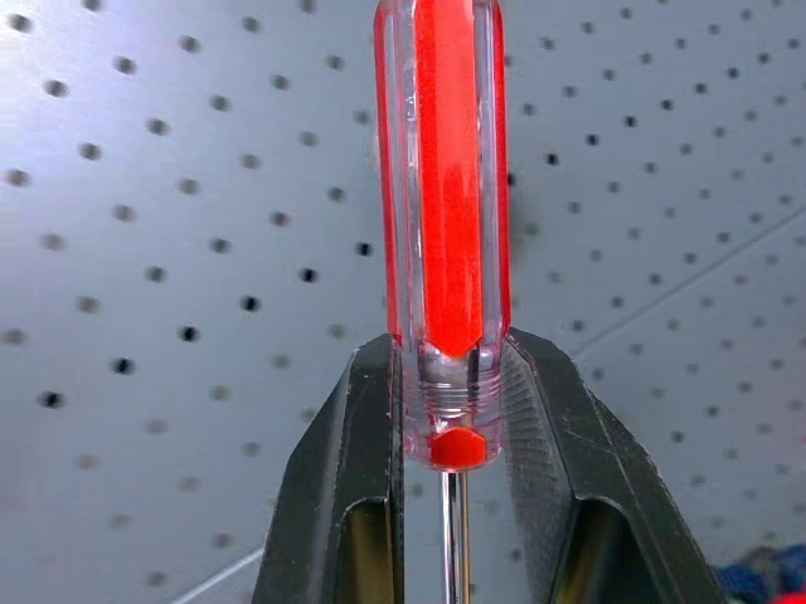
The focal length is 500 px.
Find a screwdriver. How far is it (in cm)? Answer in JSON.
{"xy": [437, 47], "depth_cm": 8.7}
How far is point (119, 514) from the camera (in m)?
0.199
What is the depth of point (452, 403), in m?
0.097
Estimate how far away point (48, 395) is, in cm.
19.3
